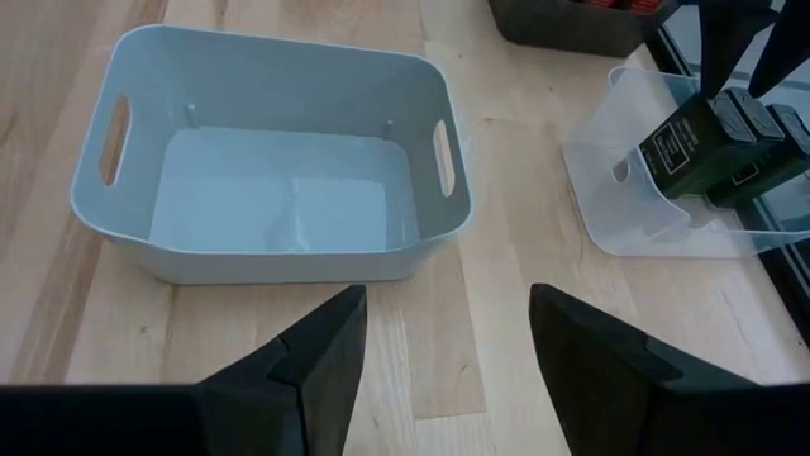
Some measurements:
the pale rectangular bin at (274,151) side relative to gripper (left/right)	Left.
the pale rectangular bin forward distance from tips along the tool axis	8.4 in.
